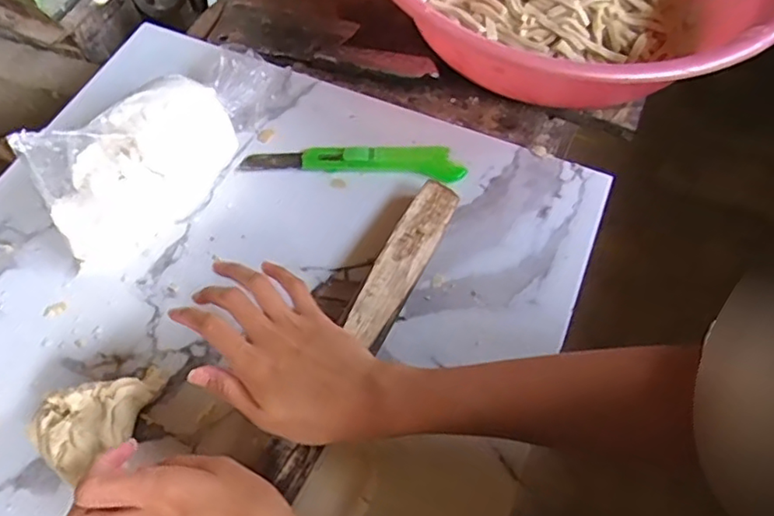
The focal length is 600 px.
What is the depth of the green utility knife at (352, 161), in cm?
53.4
